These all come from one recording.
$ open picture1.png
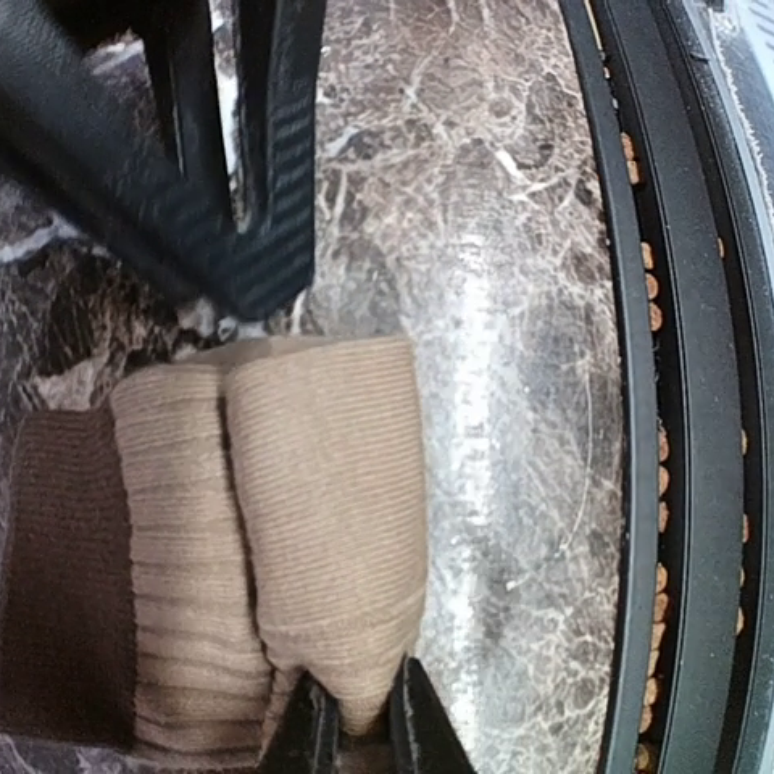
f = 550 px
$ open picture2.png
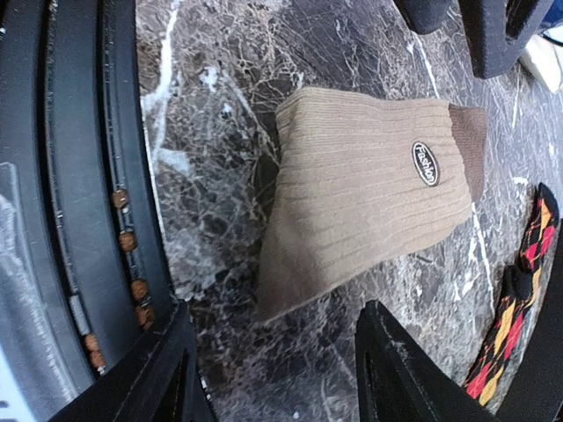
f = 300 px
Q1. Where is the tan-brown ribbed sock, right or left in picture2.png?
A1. right

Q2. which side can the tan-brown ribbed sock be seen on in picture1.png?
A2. left

